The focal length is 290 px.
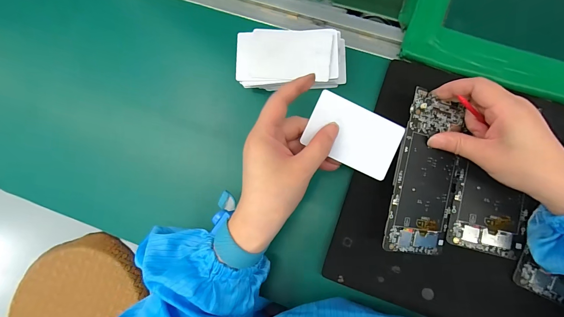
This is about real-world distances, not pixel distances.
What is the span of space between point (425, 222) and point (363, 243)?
0.217ft

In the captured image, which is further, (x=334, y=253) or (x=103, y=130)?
(x=103, y=130)

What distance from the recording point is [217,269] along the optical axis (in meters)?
0.24

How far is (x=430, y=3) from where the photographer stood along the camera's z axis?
320 millimetres

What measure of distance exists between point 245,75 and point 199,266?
192mm

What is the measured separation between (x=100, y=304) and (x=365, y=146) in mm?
666

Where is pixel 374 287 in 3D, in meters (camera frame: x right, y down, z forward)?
(0.097, 0.134, 0.295)

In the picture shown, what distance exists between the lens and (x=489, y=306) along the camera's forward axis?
0.907 feet

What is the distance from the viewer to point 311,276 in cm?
31.6

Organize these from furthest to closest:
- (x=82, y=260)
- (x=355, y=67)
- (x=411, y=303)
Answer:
(x=82, y=260), (x=355, y=67), (x=411, y=303)

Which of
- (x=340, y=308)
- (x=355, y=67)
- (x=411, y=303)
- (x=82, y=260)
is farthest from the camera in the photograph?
(x=82, y=260)

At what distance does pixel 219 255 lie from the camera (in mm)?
245

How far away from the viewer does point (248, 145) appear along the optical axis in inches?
9.54

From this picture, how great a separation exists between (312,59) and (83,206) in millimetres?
417

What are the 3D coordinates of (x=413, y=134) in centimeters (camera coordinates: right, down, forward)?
(12.5, -2.2, 27.0)

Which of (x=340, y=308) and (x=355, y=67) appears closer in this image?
(x=340, y=308)

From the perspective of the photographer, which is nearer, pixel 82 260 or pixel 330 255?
pixel 330 255

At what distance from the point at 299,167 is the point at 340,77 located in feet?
0.45

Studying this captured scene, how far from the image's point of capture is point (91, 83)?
1.536 ft

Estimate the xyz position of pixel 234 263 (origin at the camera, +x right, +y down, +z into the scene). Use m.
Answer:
(-0.039, 0.088, 0.246)

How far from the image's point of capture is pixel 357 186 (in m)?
0.31

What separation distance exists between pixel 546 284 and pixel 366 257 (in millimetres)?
170

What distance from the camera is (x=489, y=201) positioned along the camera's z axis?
0.28 meters
